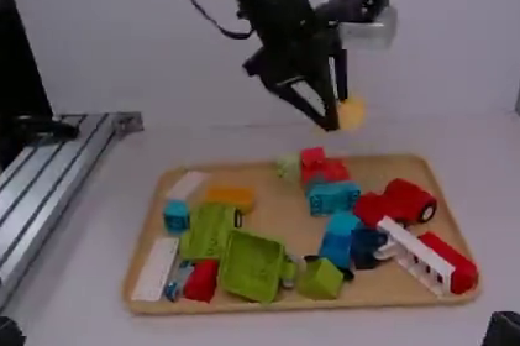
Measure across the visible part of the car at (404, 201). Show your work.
Physical span ≈ 9.6 cm
Opposite edges: (356, 203), (436, 200)
Span in the image = √((436 - 356)² + (203 - 200)²) = 80 px
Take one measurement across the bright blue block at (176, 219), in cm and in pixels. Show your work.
Physical span ≈ 4.2 cm
Opposite edges: (176, 200), (176, 234)
Span in the image = 234 - 200 = 34 px
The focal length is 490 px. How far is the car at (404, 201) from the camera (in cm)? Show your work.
Depth = focal length × physical span / span in the image = 490 × 9.6 / 80 = 58.8 cm
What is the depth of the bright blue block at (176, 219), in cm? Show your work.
Depth = focal length × physical span / span in the image = 490 × 4.2 / 34 = 60.5 cm
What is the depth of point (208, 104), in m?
0.829
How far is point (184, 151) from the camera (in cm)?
78.7
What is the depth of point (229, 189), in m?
0.645
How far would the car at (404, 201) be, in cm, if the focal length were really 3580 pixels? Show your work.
Depth = focal length × physical span / span in the image = 3580 × 9.6 / 80 = 429.6 cm
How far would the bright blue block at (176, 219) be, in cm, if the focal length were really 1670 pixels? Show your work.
Depth = focal length × physical span / span in the image = 1670 × 4.2 / 34 = 206.3 cm
